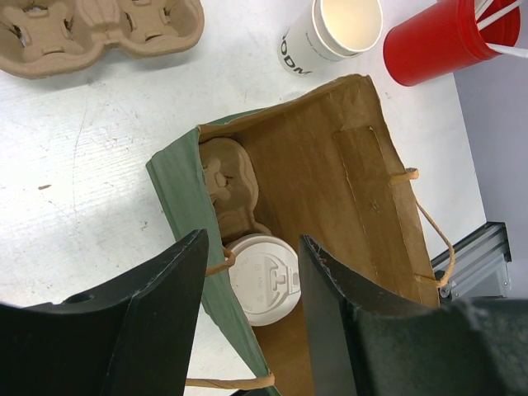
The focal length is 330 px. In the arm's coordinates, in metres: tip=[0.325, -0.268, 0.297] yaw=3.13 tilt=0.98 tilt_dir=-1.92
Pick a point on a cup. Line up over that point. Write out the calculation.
Cup: pixel (334, 30)
Going straight down, the gripper lands at: (161, 218)
Error right in the image ~ 0.163 m
Error up in the image ~ 0.212 m
Image right, in the arm's axes = (cos(yaw), sin(yaw)) = (cos(3.13), sin(3.13)) = (-1.000, 0.012)
Image up, in the arm's axes = (-sin(yaw), cos(yaw)) = (-0.012, -1.000)
Move = error right * image right + error up * image up = 0.163 * (-1.000, 0.012) + 0.212 * (-0.012, -1.000) = (-0.166, -0.210) m
Goal = tip + move = (0.325, -0.268) + (-0.166, -0.210) = (0.159, -0.478) m
Distance to move = sqrt((-0.166)**2 + (-0.210)**2) = 0.268 m
Lined up before the move (within 0.02 m)? 0.268 >= 0.02, so no
